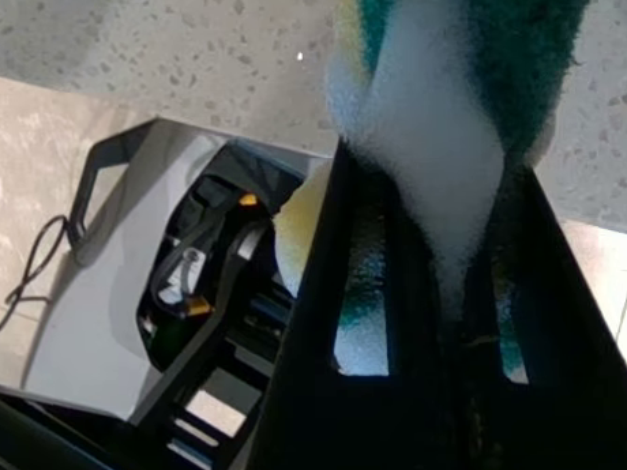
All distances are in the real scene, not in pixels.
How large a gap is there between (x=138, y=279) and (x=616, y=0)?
3.085 feet

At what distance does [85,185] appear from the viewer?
3.578ft

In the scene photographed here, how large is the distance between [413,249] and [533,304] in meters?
0.014

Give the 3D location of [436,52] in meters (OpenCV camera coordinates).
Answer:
(0.013, -0.020, 0.093)

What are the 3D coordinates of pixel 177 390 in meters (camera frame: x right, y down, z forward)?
(-0.153, 0.172, 1.012)

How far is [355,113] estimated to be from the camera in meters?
0.100

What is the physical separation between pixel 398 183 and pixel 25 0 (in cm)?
21.1

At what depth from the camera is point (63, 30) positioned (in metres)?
0.269

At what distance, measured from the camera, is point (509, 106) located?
93 millimetres

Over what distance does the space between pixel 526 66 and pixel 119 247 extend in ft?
3.355

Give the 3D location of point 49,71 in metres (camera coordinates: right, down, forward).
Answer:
(-0.084, -0.052, 0.277)

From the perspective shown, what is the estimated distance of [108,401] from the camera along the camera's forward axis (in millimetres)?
1182

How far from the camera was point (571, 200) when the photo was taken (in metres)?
0.233

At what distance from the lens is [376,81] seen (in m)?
0.096

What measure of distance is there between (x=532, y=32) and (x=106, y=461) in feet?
1.808

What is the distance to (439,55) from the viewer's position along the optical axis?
93mm

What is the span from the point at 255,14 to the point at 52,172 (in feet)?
3.959

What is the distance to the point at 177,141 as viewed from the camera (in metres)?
0.975
